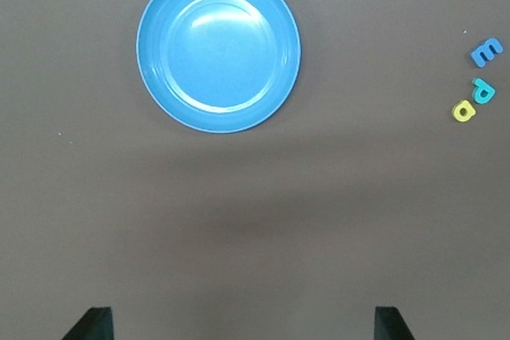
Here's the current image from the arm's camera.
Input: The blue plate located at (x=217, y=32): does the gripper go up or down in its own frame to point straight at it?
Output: Move the gripper up.
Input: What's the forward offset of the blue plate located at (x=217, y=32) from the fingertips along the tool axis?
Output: I'd say 39.4 cm.
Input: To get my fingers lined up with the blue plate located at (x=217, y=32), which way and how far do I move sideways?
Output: Should be 5.8 cm to the left.
